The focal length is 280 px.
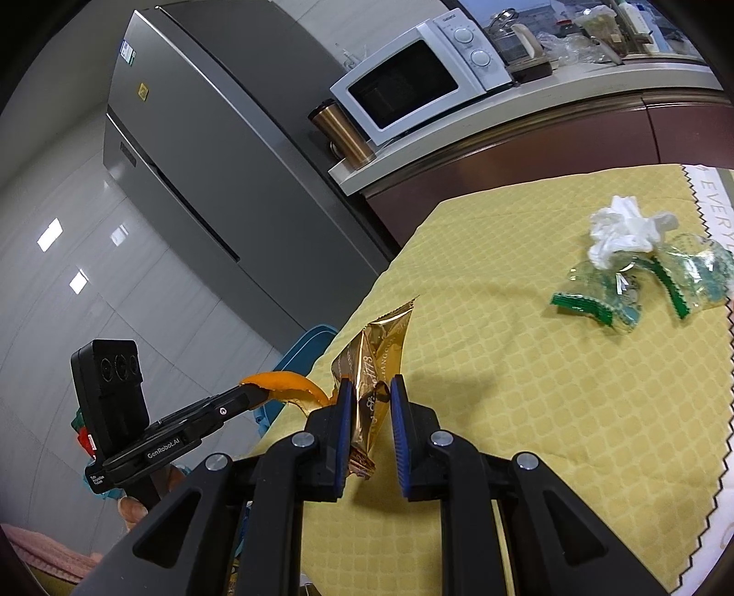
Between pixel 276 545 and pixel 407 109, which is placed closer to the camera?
pixel 276 545

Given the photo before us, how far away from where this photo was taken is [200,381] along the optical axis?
1187mm

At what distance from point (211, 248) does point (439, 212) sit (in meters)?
0.94

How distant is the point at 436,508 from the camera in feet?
0.42

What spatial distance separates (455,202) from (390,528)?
387mm

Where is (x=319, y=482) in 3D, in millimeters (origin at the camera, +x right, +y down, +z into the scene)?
(-13, 42, 63)

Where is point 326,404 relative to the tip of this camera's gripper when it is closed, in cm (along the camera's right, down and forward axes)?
(-3.0, 2.3, 5.7)

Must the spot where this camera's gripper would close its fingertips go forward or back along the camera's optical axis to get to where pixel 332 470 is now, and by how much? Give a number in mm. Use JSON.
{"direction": "back", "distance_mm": 62}

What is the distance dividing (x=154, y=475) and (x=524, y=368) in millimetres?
279

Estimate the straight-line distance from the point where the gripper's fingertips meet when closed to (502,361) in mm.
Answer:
95

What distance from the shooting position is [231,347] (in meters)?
1.33

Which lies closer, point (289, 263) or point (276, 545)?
point (276, 545)

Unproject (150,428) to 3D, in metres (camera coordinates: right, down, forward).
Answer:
(-0.178, 0.090, 0.165)

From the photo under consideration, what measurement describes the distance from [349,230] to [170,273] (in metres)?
1.02

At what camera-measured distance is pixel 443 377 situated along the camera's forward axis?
191mm

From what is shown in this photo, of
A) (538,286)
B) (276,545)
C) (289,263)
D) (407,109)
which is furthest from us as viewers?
(289,263)

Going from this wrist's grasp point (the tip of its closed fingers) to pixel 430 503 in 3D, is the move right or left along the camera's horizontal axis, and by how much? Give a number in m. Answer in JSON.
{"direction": "right", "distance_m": 0.034}

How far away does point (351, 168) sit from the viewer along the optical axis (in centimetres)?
66.4

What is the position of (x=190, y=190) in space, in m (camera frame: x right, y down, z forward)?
(-0.607, -0.431, 0.745)

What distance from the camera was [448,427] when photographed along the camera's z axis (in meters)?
0.16

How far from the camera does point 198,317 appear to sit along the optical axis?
3.993 feet

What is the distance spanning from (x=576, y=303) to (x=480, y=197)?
23.7 cm

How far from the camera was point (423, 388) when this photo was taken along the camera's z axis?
19.5 cm

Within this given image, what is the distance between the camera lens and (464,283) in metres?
0.24

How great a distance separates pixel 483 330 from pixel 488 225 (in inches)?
5.75

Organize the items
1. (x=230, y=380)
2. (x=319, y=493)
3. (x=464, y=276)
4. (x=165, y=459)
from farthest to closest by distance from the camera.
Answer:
(x=230, y=380)
(x=464, y=276)
(x=165, y=459)
(x=319, y=493)

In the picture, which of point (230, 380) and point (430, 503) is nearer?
point (430, 503)
